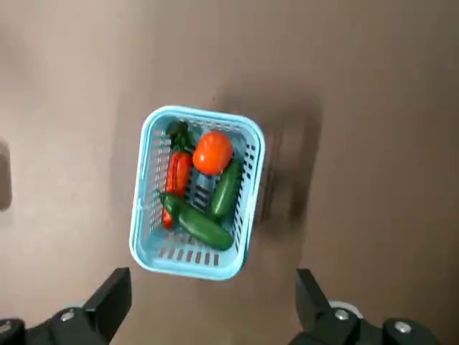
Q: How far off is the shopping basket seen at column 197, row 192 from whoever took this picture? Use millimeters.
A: 604 mm.
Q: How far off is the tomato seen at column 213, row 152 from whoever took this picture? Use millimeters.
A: 521 mm.
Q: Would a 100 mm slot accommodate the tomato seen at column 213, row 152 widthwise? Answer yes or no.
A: Yes.
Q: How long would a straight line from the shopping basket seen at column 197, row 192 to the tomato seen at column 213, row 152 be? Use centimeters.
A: 12.3 cm.
